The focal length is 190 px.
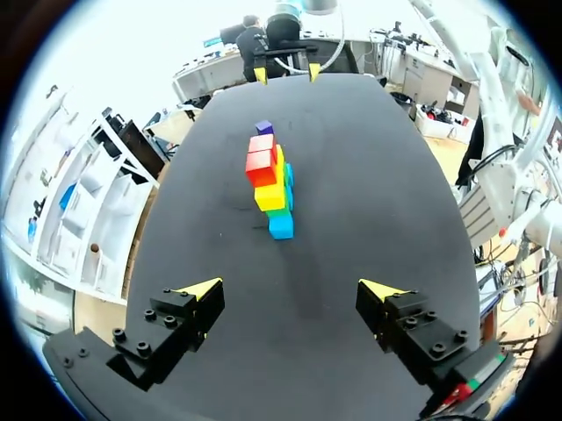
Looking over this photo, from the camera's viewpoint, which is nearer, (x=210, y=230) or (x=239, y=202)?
(x=210, y=230)

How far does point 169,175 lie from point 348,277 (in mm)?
468

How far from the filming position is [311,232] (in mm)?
276

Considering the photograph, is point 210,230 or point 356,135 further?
point 356,135

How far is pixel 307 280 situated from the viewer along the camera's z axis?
0.243m

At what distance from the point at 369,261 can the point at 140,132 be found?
2.096 metres

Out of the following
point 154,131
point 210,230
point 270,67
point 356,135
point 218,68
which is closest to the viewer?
point 210,230

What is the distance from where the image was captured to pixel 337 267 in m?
0.245

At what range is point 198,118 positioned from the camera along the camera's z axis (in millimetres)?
542

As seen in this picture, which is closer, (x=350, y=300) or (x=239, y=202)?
(x=350, y=300)

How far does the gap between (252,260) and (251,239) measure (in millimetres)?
35

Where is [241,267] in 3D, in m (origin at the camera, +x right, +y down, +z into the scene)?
(-0.071, 0.080, 0.264)

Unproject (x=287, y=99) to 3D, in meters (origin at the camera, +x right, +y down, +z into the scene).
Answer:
(-0.005, -0.358, 0.496)

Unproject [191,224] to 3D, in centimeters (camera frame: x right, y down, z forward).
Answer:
(-18.5, 1.8, 31.7)

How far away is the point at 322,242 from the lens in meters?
0.266

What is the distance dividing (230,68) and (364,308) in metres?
3.514

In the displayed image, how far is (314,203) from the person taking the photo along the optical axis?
0.985 feet

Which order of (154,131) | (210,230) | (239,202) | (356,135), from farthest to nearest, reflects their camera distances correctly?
(154,131) → (356,135) → (239,202) → (210,230)

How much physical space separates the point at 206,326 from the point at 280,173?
19.6 cm

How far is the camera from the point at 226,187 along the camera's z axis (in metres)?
0.348

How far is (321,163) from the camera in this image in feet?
1.123

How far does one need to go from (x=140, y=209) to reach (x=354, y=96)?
5.616 ft

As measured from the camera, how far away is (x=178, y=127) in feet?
3.394
